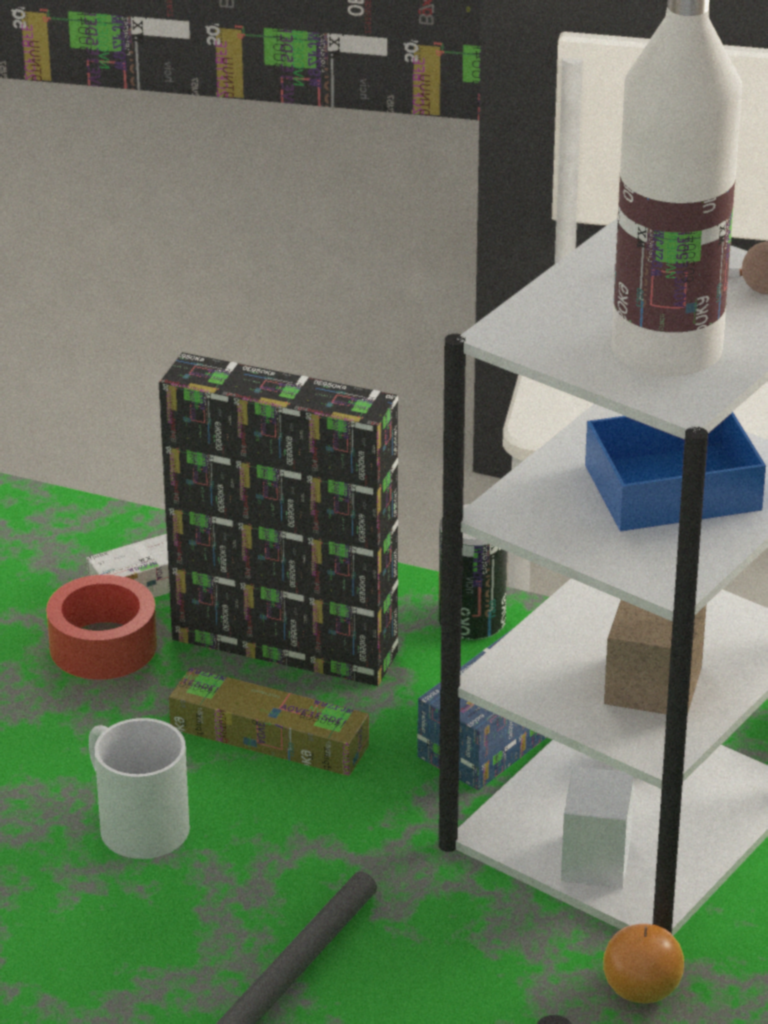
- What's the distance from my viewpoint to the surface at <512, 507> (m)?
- Approximately 2.56 m
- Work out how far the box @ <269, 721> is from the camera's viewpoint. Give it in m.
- Approximately 2.84 m
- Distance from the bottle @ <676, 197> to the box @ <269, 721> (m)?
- Approximately 0.75 m
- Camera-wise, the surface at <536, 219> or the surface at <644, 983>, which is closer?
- The surface at <644, 983>
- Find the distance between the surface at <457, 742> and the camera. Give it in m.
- Approximately 2.68 m
